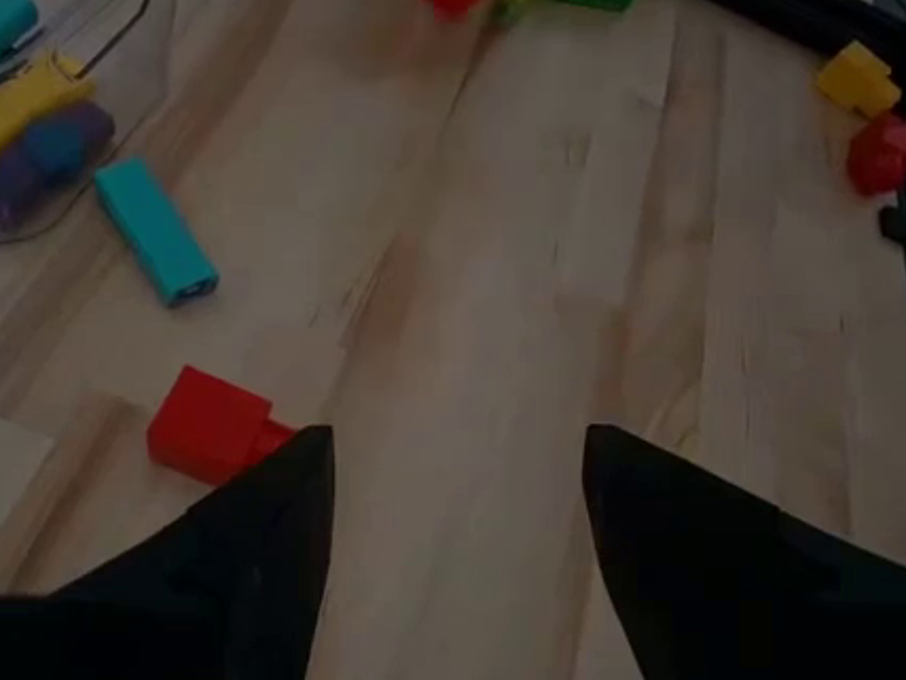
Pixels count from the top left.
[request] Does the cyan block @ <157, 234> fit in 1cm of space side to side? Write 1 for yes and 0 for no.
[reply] 0
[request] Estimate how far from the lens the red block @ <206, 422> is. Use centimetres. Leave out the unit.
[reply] 26
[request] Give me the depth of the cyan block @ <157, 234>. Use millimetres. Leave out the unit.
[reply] 313
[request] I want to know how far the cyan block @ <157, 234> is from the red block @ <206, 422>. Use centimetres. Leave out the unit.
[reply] 10
